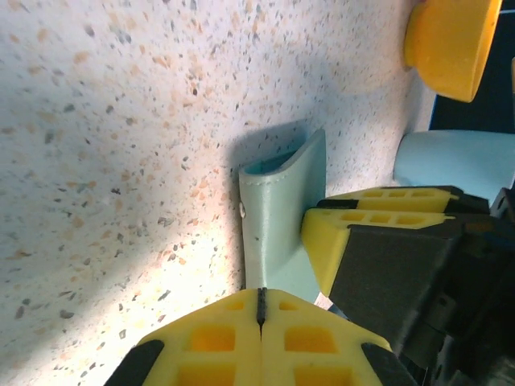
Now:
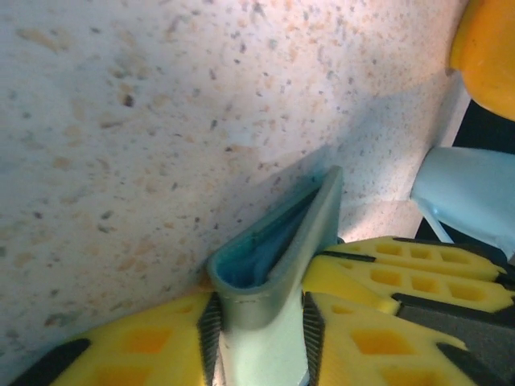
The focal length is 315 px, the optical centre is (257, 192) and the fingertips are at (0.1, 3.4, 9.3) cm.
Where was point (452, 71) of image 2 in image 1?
[409, 68]
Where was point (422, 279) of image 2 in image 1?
[381, 215]
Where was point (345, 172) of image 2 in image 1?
[328, 148]
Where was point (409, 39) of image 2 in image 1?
[363, 45]
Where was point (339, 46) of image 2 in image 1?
[310, 54]
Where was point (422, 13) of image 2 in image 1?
[371, 25]
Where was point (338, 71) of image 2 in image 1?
[311, 71]
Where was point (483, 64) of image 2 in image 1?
[430, 59]
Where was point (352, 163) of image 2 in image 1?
[333, 142]
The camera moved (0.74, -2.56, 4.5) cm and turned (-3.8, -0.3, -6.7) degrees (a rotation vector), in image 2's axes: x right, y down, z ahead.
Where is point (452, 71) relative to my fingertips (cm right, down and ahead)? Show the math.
Same point in image 1: (409, 68)
Lens distortion: small
Corrected for the turn = (409, 68) rotated by (3.8, 0.3, 6.7) degrees = (430, 62)
Parallax in x = 430 - 452 = -22 px
Pixels from centre = 430 - 257 = 173 px
Depth = (focal length × move right - pixels from centre × move ahead) / parallax = (315 × 0.74 - 173 × 4.5) / (-22) = (233.1 - 778.5) / (-22) = -545.4 / (-22) = 24.8 cm
Right of the camera ≈ 15.6 cm
Down from the camera ≈ -9.7 cm
Offset = (right, down, depth) - fingertips = (15.6, -9.7, 24.8) - (0.1, 3.4, 9.3) = (15.5, -13.1, 15.5) cm
Would closing now pinch that exact spot? no
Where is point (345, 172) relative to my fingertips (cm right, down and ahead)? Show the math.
Same point in image 1: (328, 148)
Lens distortion: small
Corrected for the turn = (328, 148) rotated by (3.8, 0.3, 6.7) degrees = (336, 135)
Parallax in y = 135 - 172 = -37 px
Pixels from centre = 135 - 192 = -57 px
Depth = (focal length × move down - pixels from centre × move ahead) / parallax = (315 × (-2.56) - (-57) × 4.5) / (-37) = (-806.4 - (-256.5)) / (-37) = -549.9 / (-37) = 14.9 cm
Right of the camera = (x - centre x) × depth / focal length = (345 - 257) × 14.9 / 315 = 4.2 cm
Down from the camera = (y - centre y) × depth / focal length = (172 - 192) × 14.9 / 315 = -0.9 cm
Offset = (right, down, depth) - fingertips = (4.2, -0.9, 14.9) - (0.1, 3.4, 9.3) = (4.1, -4.3, 5.6) cm
Would closing now pinch that exact spot? no
